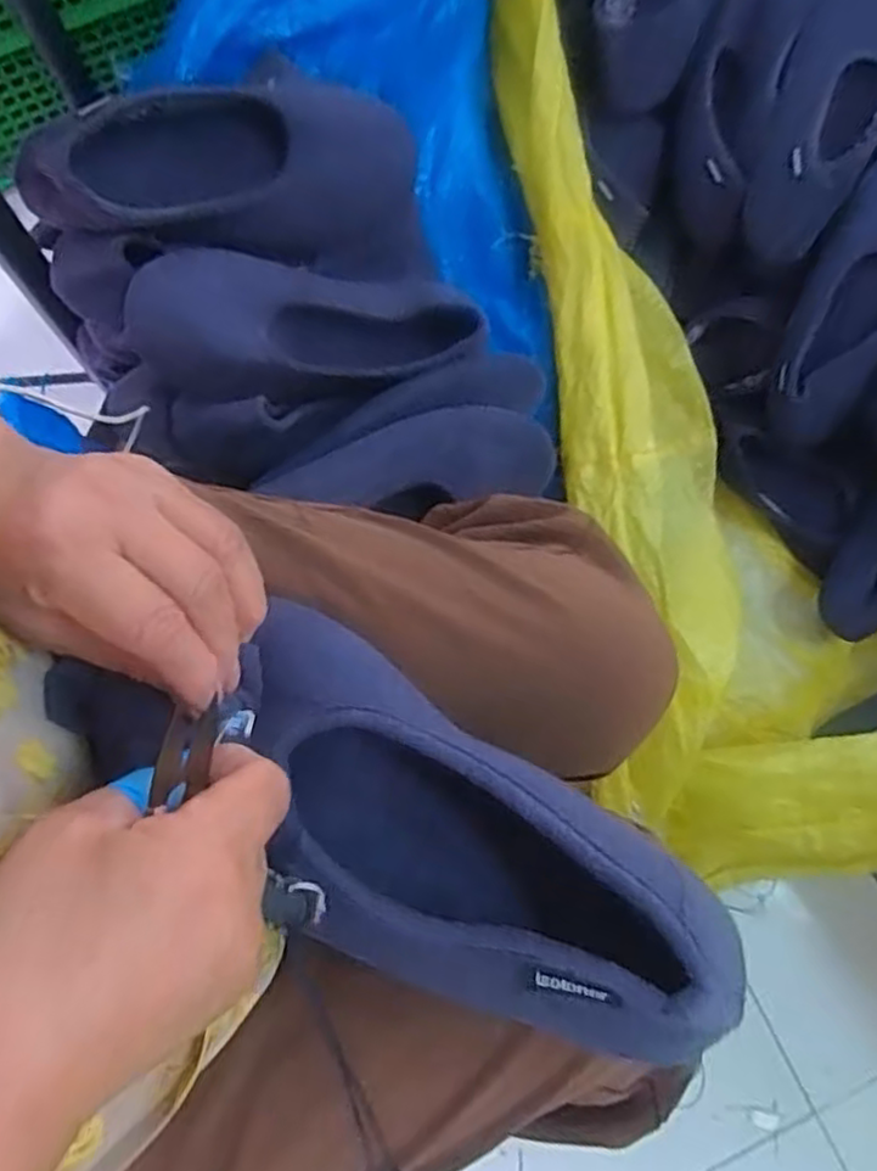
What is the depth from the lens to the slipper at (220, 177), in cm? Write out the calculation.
Edge pixels: (20, 149), (418, 213)
True span parallel to the image plane ≈ 26.6 cm
Apparent span = √((418 - 20)² + (213 - 149)²) = 403 px
Focal length ≈ 800 px
Depth = focal length · true span / apparent span = 800 · 26.6 / 403 = 52.8 cm
